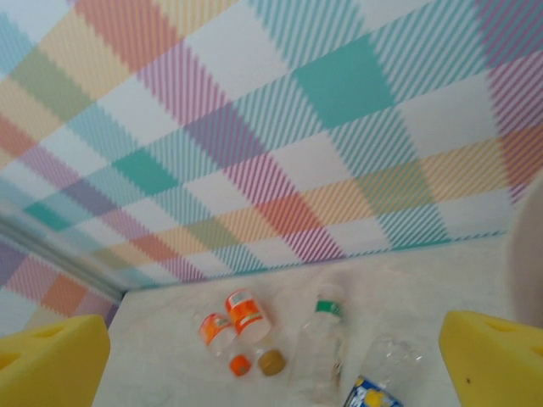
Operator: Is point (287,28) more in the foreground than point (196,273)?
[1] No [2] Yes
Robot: [2]
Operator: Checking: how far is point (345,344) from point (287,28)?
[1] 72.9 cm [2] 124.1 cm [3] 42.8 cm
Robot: [3]
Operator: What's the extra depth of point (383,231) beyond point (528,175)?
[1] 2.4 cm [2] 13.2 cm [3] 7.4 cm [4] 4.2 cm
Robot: [2]
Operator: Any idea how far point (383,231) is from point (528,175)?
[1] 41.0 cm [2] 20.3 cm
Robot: [2]
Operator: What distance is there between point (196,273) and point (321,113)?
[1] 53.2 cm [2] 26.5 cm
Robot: [1]
